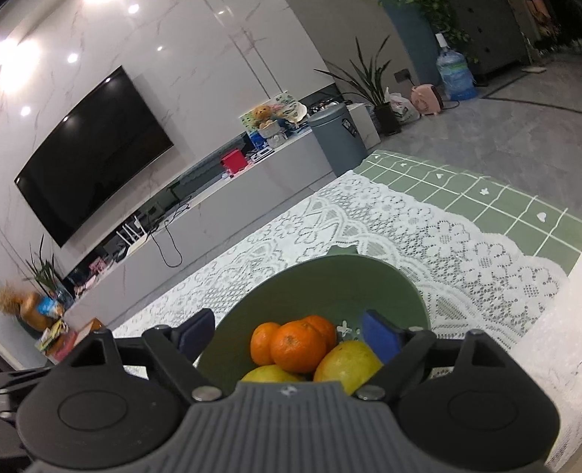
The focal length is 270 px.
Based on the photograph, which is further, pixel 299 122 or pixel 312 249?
pixel 299 122

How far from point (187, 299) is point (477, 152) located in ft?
4.645

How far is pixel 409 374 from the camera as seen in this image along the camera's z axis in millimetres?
65

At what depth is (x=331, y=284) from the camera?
0.261 m

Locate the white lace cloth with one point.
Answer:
[424,234]

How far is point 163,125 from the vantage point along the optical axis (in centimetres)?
160.9

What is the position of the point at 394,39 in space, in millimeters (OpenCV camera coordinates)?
(837, -1601, 1734)

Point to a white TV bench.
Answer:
(204, 215)

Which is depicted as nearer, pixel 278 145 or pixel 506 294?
pixel 506 294

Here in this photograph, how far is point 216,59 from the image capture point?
1.540 meters

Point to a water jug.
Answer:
(456, 75)

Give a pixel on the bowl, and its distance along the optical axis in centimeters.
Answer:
[323,287], 26.5 centimeters

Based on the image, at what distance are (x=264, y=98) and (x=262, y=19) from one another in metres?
0.621

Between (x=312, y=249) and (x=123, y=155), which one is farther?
(x=123, y=155)

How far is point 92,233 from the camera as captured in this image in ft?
5.620

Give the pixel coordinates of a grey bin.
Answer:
[338,139]

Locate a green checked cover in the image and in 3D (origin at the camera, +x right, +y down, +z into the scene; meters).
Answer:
(480, 193), at (0.264, -0.063, 0.322)

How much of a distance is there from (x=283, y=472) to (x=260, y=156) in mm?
1781

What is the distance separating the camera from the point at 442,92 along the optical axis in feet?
6.174

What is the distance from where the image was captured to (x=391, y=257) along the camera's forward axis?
0.326 metres

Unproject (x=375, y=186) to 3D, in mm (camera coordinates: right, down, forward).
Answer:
(152, -90, 483)

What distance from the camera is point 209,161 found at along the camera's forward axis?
1.820 metres

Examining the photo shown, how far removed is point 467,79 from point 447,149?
1002 millimetres
